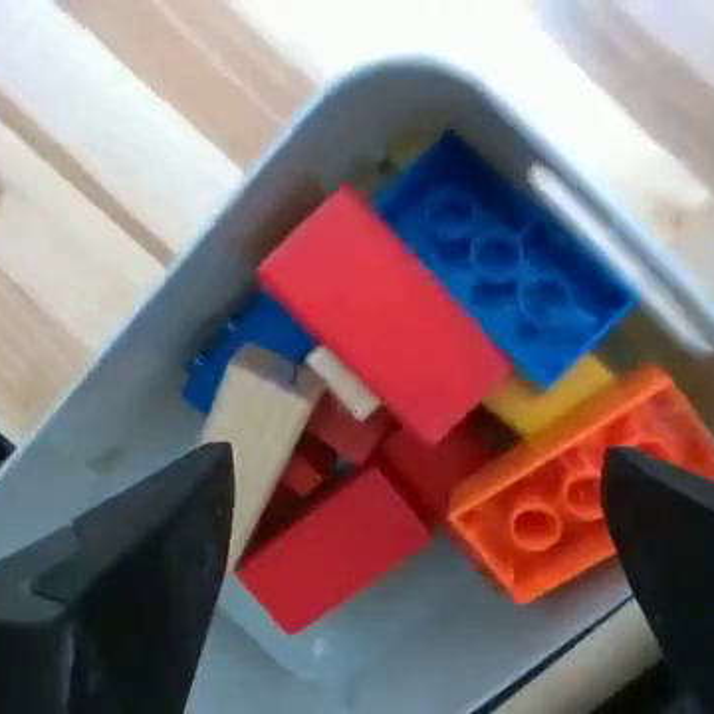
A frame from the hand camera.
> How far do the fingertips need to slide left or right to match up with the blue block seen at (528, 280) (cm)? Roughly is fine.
right by 3
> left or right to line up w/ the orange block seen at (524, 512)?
right
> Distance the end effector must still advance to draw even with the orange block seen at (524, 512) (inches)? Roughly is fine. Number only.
2
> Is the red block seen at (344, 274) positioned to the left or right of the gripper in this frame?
left
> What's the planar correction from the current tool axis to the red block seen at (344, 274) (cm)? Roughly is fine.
left by 2, up by 2
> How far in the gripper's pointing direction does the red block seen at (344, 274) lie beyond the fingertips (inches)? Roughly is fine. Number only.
2
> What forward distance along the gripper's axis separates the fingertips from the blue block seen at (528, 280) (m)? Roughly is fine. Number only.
0.06
